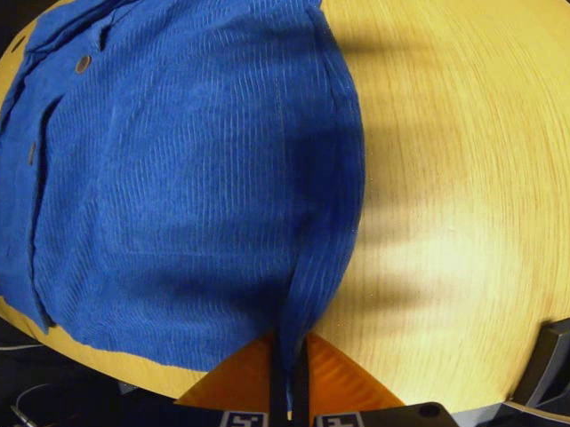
estimated 3D distance, the spot at pixel (210,358) to the spot at pixel (124,116): 17.0cm
Euclidean the spot at pixel (171,282)–the spot at pixel (336,172): 10.5cm
depth to the spot at pixel (171,282): 13.9cm
estimated depth of the spot at pixel (336,172): 12.8cm
the spot at pixel (435,113) ↔ the spot at pixel (415,271) distance: 9.6cm
the spot at pixel (435,113) range from camera: 13.0cm
